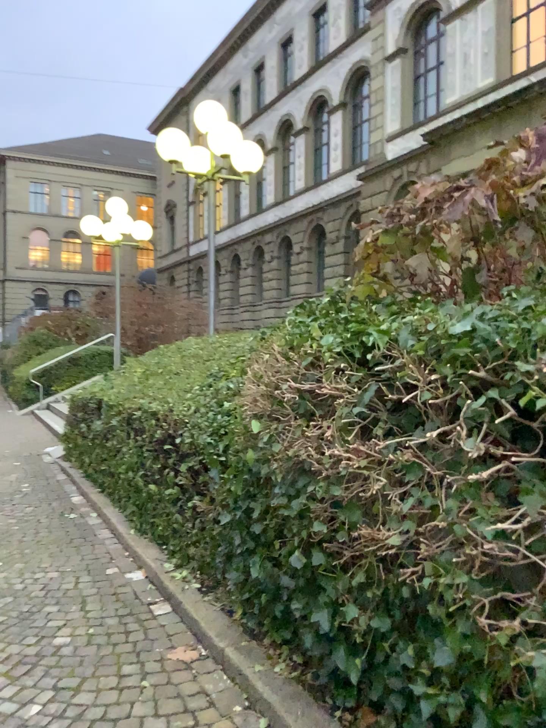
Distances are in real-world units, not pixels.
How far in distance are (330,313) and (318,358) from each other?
0.32 meters

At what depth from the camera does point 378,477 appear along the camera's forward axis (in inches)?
82.8

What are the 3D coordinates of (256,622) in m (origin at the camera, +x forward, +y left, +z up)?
(2.77, 0.07, -1.23)

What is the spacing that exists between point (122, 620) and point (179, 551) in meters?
0.61

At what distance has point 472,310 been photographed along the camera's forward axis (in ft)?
6.56

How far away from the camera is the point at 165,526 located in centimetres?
403

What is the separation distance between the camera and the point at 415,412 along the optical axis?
2115mm

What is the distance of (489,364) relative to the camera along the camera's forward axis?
184 cm

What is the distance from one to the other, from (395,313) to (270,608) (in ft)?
4.63

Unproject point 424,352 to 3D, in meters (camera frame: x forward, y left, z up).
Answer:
(2.01, -0.51, 0.01)

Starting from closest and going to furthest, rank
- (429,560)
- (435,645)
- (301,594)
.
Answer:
(435,645) < (429,560) < (301,594)

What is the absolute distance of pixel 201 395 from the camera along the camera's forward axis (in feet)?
14.2

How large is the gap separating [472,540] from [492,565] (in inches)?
3.3

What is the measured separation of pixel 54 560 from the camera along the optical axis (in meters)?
4.07

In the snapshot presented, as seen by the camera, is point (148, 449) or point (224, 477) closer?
point (224, 477)

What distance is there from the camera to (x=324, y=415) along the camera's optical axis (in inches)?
103

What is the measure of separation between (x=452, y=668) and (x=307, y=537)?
82cm

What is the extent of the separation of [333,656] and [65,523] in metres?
3.22

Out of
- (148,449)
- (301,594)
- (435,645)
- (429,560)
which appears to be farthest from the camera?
(148,449)

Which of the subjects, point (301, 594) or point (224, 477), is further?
point (224, 477)

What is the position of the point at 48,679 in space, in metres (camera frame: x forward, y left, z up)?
(2.64, 0.98, -1.42)

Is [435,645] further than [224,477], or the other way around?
[224,477]

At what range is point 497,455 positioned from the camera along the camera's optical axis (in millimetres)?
1712
